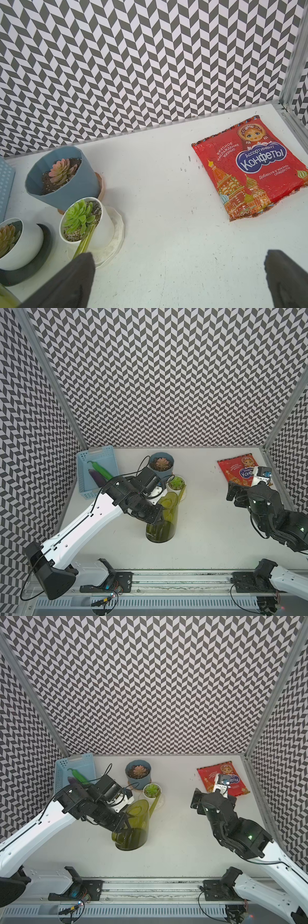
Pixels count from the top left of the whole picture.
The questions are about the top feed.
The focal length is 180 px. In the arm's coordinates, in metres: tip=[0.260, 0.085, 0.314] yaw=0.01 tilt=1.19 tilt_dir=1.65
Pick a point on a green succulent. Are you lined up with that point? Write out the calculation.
Green succulent: at (79, 219)
Where the gripper would land if lowered vertically: (202, 305)
Offset right in the image ≈ -0.232 m
Offset up in the image ≈ 0.124 m
Image right, in the arm's axes = (cos(yaw), sin(yaw)) = (cos(0.01), sin(0.01)) = (1.000, 0.010)
Image up, in the arm's axes = (-sin(yaw), cos(yaw)) = (-0.010, 1.000)
Move = offset right · image right + offset up · image up = -0.232 · (1.000, 0.010) + 0.124 · (-0.010, 1.000) = (-0.233, 0.122) m
Target = tip + move = (0.260, 0.085) + (-0.233, 0.122) = (0.027, 0.207) m
Length of the move = √((-0.233)² + 0.122²) = 0.263 m
Lined up (within 0.02 m)? 0.263 ≥ 0.02, so no
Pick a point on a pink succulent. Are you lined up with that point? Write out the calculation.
Pink succulent: at (61, 169)
Where the gripper would land if lowered vertically: (202, 305)
Offset right in the image ≈ -0.303 m
Offset up in the image ≈ 0.234 m
Image right, in the arm's axes = (cos(yaw), sin(yaw)) = (cos(0.01), sin(0.01)) = (1.000, 0.010)
Image up, in the arm's axes = (-sin(yaw), cos(yaw)) = (-0.010, 1.000)
Move = offset right · image right + offset up · image up = -0.303 · (1.000, 0.010) + 0.234 · (-0.010, 1.000) = (-0.305, 0.231) m
Target = tip + move = (0.260, 0.085) + (-0.305, 0.231) = (-0.045, 0.316) m
Length of the move = √((-0.305)² + 0.231²) = 0.383 m
Lined up (within 0.02 m)? 0.383 ≥ 0.02, so no
